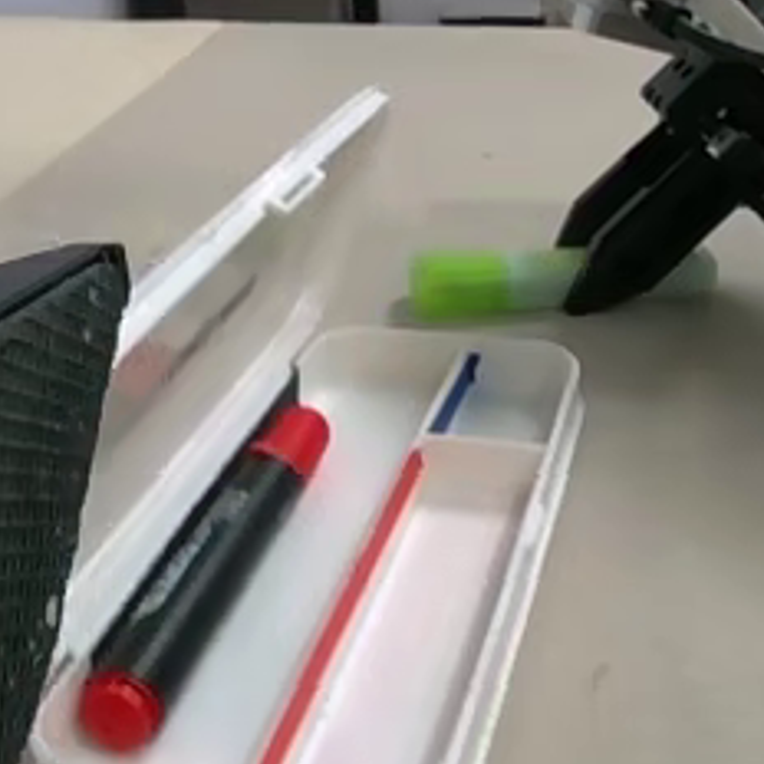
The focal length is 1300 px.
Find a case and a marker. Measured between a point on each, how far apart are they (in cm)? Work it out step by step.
Case: at (317, 755), depth: about 25.2 cm
Marker: at (146, 653), depth: about 26.5 cm
Difference across the image: about 4.0 cm
Depth difference = 26.5 - 25.2 = 1.3 cm
Distance = sqrt(difference across the image^2 + depth difference^2) = sqrt(4.0^2 + 1.3^2) = 4.2 cm
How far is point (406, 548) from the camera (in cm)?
31.3
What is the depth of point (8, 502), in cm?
7.9
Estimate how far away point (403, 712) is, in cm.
26.2
